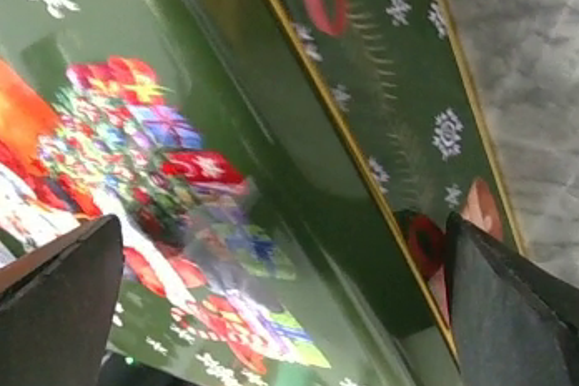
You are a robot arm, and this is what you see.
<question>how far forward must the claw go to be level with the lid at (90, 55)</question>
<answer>Around 0.3 inches</answer>
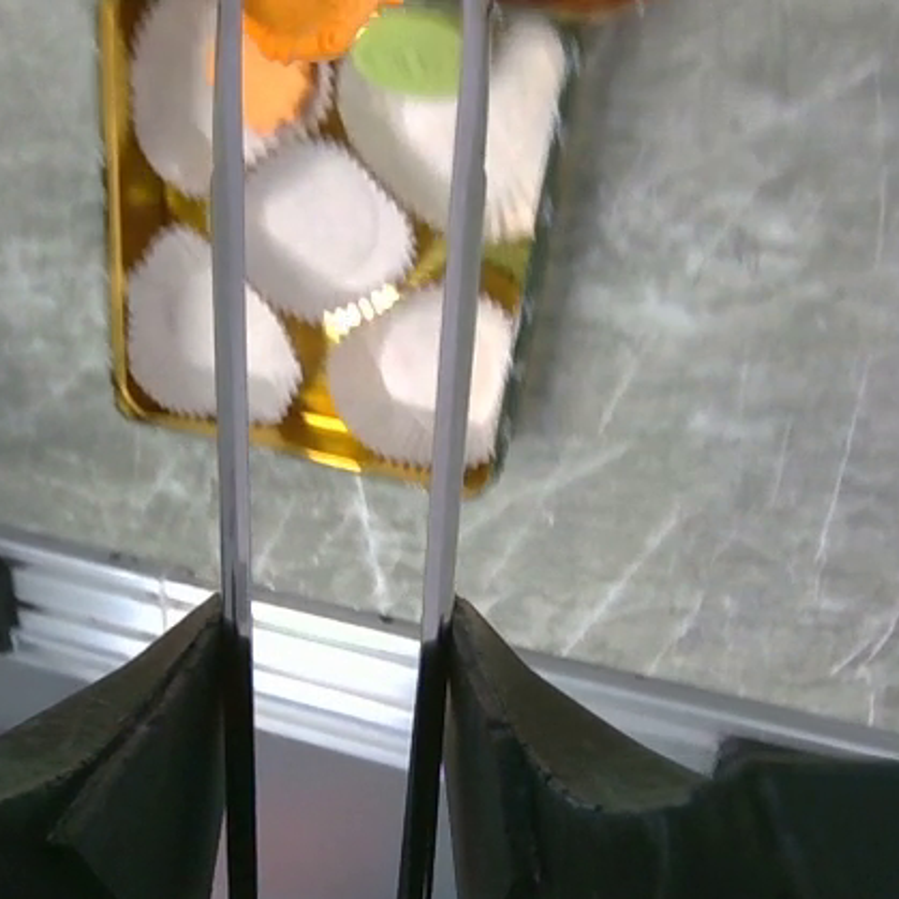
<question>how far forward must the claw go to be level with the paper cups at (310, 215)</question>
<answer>Around 9.1 inches</answer>
